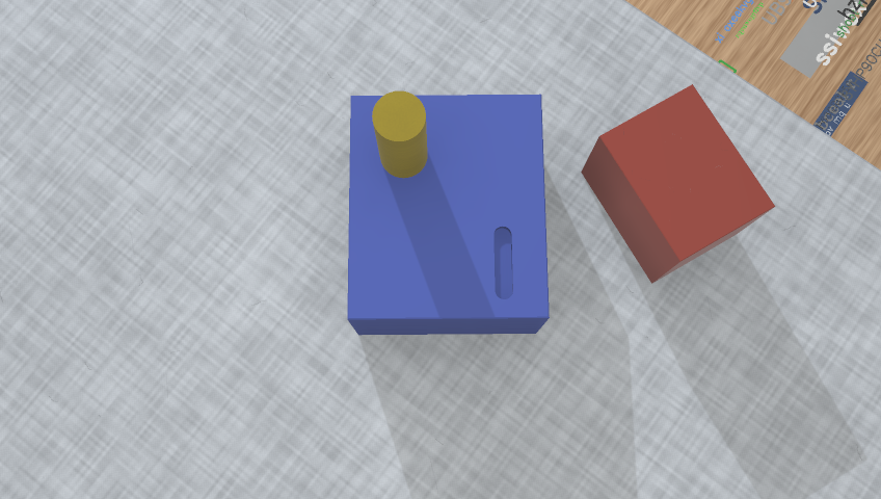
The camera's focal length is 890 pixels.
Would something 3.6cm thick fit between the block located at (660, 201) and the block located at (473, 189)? No
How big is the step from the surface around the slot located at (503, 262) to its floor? About 0.3cm
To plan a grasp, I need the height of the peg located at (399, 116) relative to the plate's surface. About 4.8cm
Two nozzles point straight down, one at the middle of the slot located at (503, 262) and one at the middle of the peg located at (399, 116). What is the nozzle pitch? About 6.5cm
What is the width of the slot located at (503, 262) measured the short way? About 0.8cm
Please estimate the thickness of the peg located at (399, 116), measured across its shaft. About 2.1cm
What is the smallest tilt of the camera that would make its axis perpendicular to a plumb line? About 77 deg
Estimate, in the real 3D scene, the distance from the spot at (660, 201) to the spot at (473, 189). About 8.2cm
